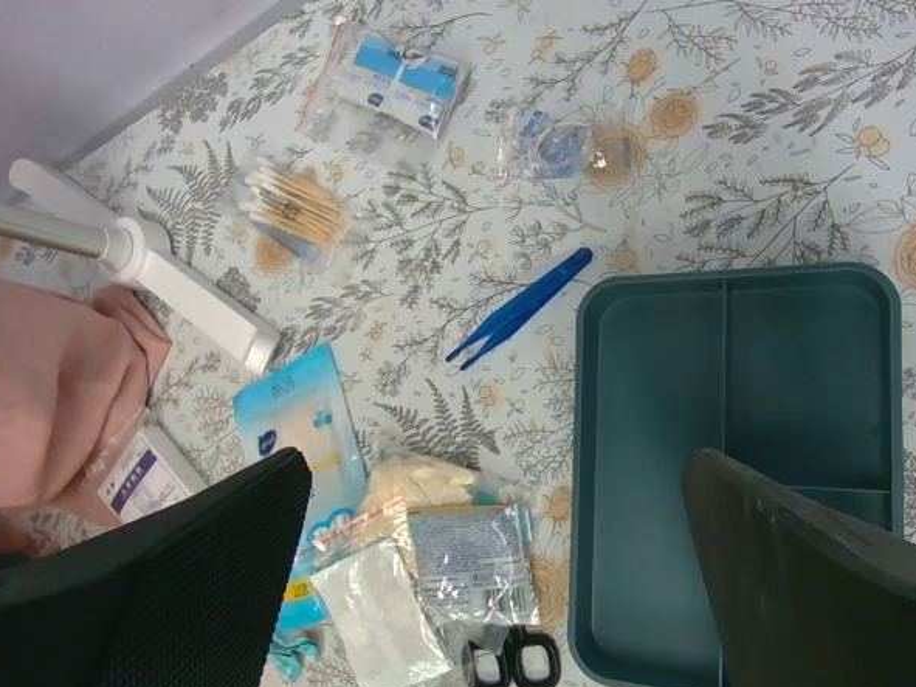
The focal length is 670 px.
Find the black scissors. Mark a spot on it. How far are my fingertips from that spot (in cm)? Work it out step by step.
Where the fingertips would meet: at (495, 462), depth: about 14.9 cm
Black scissors: at (523, 639), depth: about 39.3 cm
Forward = object depth - fingertip depth = 39.3 - 14.9 = 24.4 cm
Right of the fingertips: about 1.5 cm
Down from the fingertips: about 13.4 cm
Straight-line distance = sqrt(forward^2 + right^2 + down^2) = sqrt(24.4^2 + 1.5^2 + 13.4^2) = 27.9 cm
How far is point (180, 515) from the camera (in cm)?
10.2
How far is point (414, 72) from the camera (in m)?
0.45
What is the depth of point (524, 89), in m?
0.43
